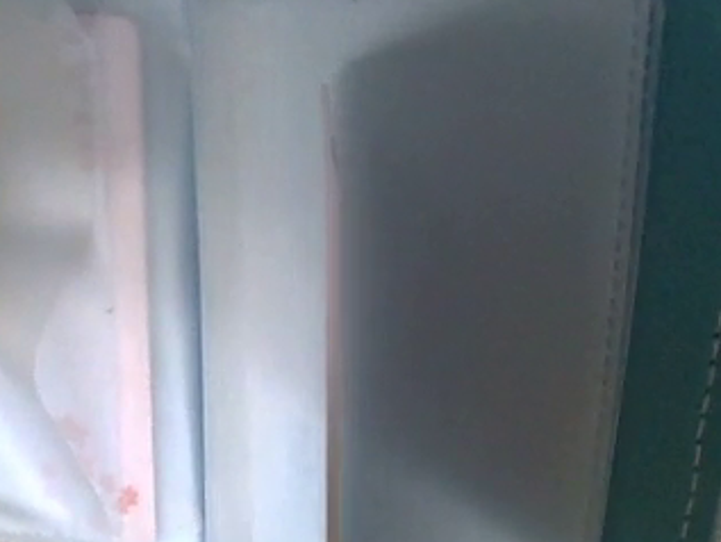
pixel 651,199 z-depth (cm): 11
pixel 456,99 distance to camera (cm): 11
pixel 506,322 range from camera (cm): 12
pixel 137,324 z-depth (cm): 13
